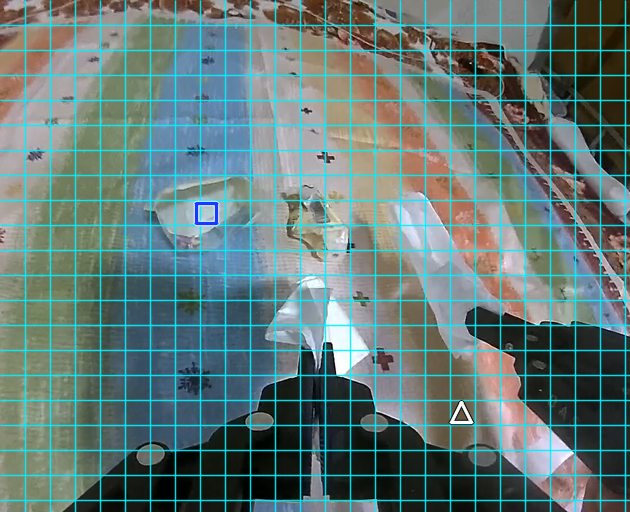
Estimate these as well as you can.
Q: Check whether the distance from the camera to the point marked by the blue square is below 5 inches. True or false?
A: False.
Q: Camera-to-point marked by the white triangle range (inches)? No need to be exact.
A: 10
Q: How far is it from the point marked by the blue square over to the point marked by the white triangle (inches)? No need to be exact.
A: 11
